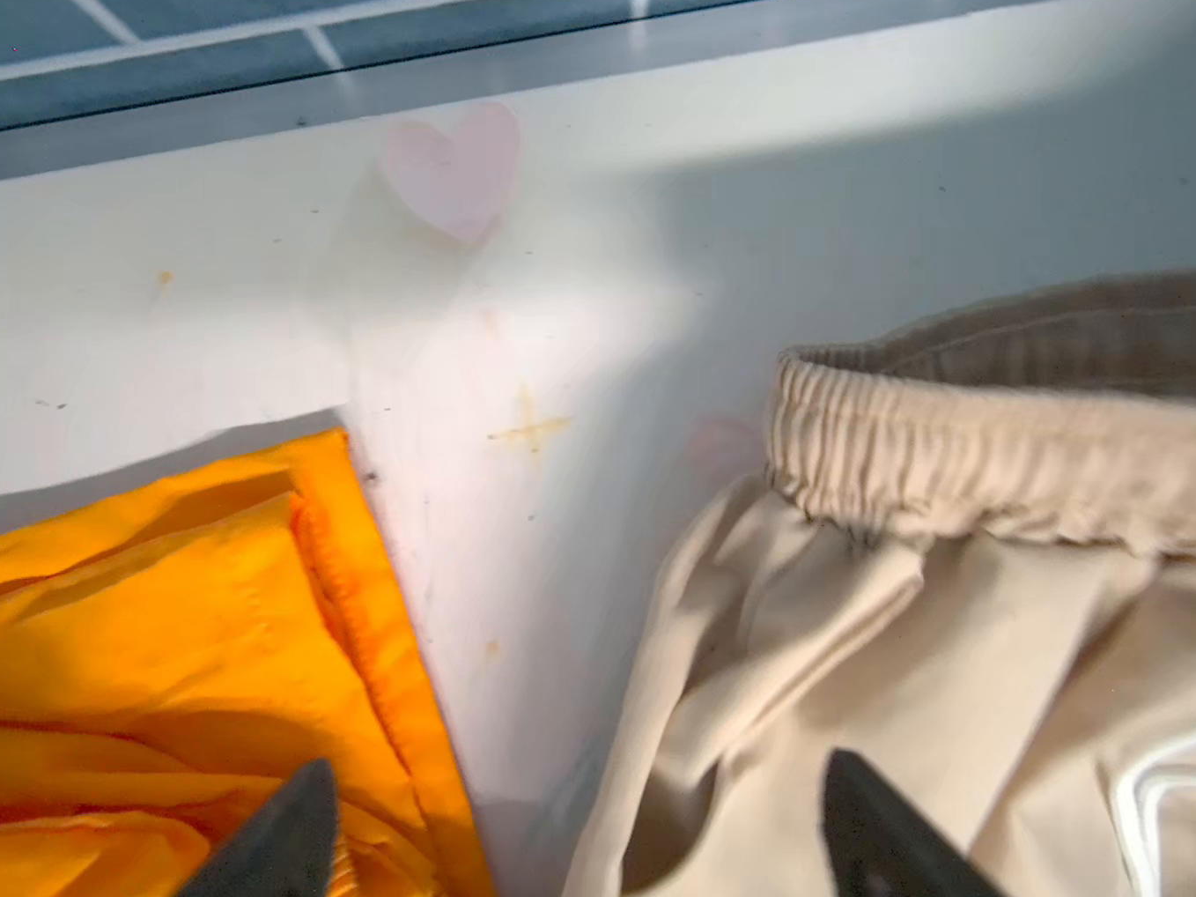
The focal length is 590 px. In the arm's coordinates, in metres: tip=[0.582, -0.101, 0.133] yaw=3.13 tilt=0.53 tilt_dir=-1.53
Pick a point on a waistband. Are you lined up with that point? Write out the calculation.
Waistband: at (1036, 465)
Spot straight below the gripper: (582, 602)
Gap right in the picture: about 0.110 m
Gap up in the picture: about 0.046 m
Picture right, in the arm's axes = (cos(yaw), sin(yaw)) = (cos(3.13), sin(3.13)) = (-1.000, 0.012)
Picture up, in the arm's axes = (-sin(yaw), cos(yaw)) = (-0.012, -1.000)
Move = gap right * picture right + gap up * picture up = 0.110 * (-1.000, 0.012) + 0.046 * (-0.012, -1.000) = (-0.111, -0.045) m
Target = tip + move = (0.582, -0.101) + (-0.111, -0.045) = (0.471, -0.146) m
Distance to move = sqrt((-0.111)^2 + (-0.045)^2) = 0.120 m
Lined up (within 0.02 m)? 0.120 >= 0.02, so no
